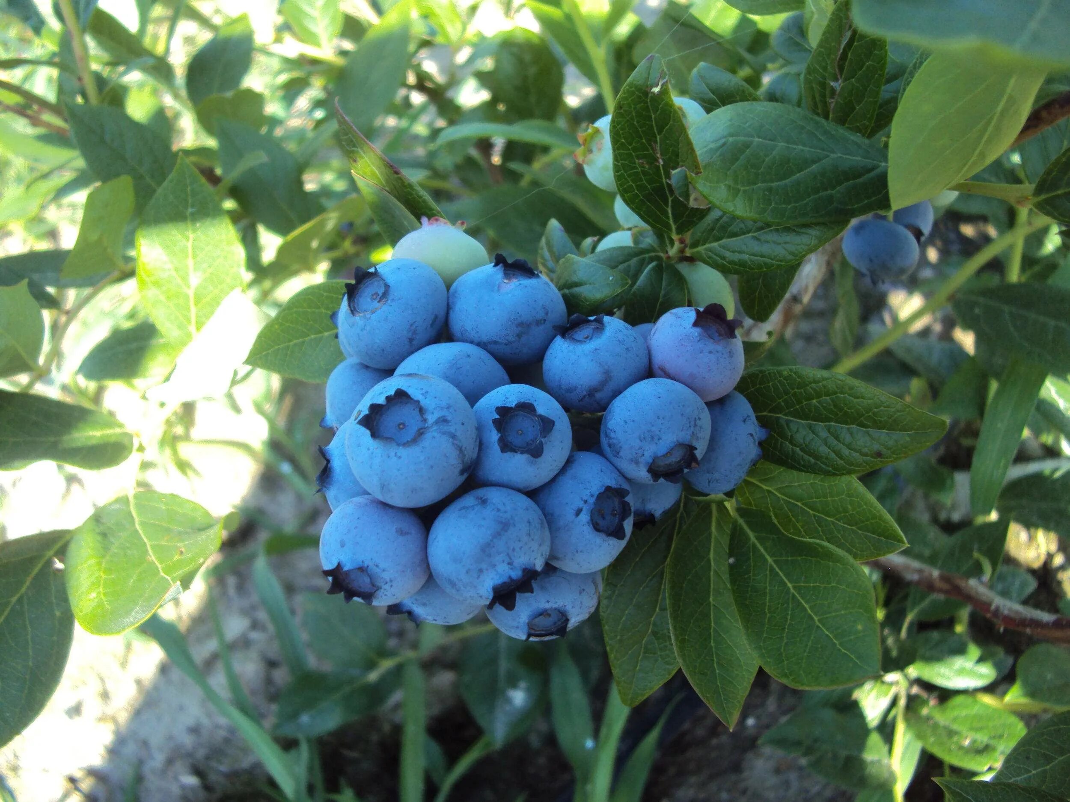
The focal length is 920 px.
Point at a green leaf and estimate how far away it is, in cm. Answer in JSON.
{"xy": [707, 610], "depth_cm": 13.6}
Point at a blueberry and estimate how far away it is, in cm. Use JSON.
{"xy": [412, 441], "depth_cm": 10.7}
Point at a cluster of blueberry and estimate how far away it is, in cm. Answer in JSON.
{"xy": [508, 442], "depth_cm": 11.1}
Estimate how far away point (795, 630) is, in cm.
12.6
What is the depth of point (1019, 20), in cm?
7.4
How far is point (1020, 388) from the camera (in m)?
0.196
